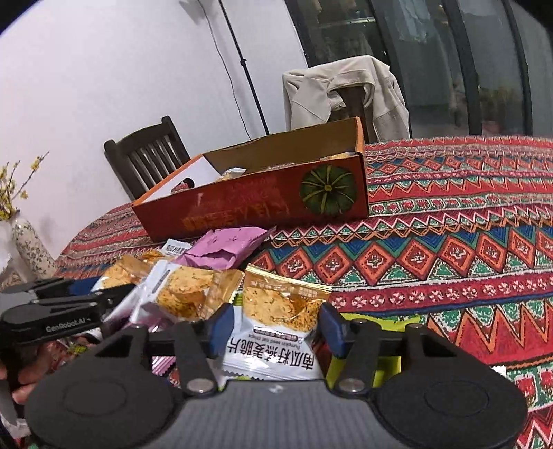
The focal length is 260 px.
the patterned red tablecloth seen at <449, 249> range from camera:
17.9 cm
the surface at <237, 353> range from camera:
12.2 cm
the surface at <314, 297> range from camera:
14.3 cm
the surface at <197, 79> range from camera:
116.2 cm
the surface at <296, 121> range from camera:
103.1 cm
